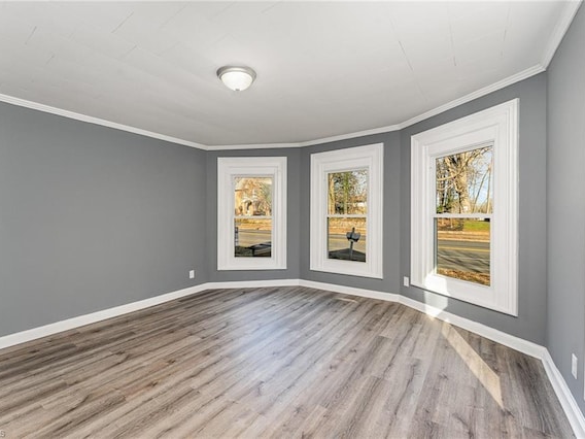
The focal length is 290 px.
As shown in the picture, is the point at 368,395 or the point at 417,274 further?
the point at 417,274

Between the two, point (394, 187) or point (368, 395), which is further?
point (394, 187)

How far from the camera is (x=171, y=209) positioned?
4447 millimetres

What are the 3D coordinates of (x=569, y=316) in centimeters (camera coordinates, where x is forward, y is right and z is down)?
(192, 181, 64)

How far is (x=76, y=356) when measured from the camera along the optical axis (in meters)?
2.66

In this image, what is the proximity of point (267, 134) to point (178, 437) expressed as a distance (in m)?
3.68

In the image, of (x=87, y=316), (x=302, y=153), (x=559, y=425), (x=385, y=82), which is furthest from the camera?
(x=302, y=153)

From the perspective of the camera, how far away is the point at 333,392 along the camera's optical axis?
2.12 meters

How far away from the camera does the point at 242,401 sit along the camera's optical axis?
201 centimetres

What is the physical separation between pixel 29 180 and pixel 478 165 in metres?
4.77

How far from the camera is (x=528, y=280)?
8.59 ft

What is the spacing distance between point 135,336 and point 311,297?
2.37 m

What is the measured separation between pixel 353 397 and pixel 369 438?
379 mm

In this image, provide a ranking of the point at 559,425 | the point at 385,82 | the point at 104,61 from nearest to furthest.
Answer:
1. the point at 559,425
2. the point at 104,61
3. the point at 385,82

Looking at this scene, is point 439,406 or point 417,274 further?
point 417,274

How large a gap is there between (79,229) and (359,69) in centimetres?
349

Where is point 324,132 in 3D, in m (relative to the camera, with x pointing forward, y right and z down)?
(4.34, 0.48, -1.29)

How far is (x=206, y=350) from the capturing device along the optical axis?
2.74m

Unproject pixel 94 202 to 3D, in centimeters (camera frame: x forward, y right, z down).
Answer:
(353, -242, -21)

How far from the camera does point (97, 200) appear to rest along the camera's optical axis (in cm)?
356

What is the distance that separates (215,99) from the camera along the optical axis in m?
3.03

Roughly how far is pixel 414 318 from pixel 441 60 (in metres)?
2.76

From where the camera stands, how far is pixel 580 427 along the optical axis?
5.46 ft
